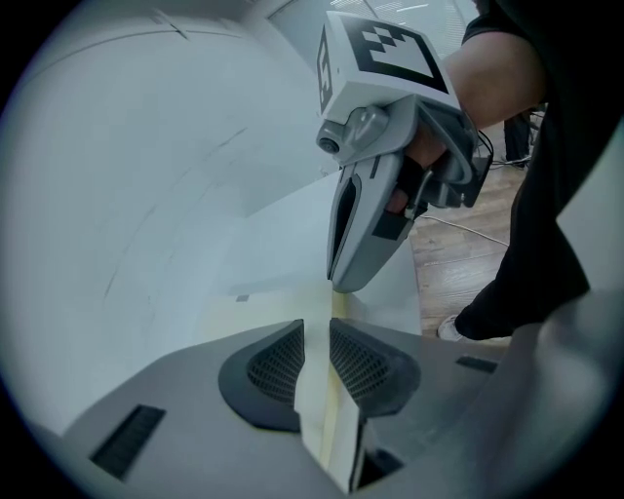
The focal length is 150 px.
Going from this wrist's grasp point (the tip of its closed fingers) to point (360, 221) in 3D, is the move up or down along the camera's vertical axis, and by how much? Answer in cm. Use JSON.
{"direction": "up", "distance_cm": 7.2}

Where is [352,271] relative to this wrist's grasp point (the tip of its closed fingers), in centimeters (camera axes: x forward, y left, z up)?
(0.3, -2.1, 3.5)

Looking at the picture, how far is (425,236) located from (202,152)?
4.372 feet

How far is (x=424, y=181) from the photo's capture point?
0.088 metres

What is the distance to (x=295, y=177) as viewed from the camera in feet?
3.419

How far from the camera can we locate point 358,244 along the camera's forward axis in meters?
0.103

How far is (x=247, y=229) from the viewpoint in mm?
531

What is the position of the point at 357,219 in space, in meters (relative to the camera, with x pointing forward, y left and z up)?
(0.106, -0.031, 0.021)

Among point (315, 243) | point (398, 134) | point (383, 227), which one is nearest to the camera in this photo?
point (398, 134)

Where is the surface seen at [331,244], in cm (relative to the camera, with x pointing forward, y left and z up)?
(13.7, -1.6, 0.3)

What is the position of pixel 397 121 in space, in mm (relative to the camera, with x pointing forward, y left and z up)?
(63, -48, 74)

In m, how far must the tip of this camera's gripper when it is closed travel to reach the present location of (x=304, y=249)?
0.193

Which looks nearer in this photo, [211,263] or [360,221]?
[360,221]

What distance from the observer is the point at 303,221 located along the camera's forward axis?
13.67 inches

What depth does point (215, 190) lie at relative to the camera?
535mm

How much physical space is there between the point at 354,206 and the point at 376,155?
40mm

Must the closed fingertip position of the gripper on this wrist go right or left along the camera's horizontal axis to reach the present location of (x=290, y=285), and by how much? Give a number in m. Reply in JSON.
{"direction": "left", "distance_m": 0.055}

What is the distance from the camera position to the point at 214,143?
52.9cm

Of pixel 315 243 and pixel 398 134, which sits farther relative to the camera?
pixel 315 243

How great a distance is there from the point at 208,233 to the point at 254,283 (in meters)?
0.346

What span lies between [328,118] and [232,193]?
0.651 meters

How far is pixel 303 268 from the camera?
26.9cm

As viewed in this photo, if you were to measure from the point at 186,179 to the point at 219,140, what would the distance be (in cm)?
29.2

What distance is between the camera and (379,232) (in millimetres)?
97

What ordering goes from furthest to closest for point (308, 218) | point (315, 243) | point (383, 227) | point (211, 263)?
1. point (211, 263)
2. point (308, 218)
3. point (315, 243)
4. point (383, 227)

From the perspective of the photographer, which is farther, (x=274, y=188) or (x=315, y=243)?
(x=274, y=188)
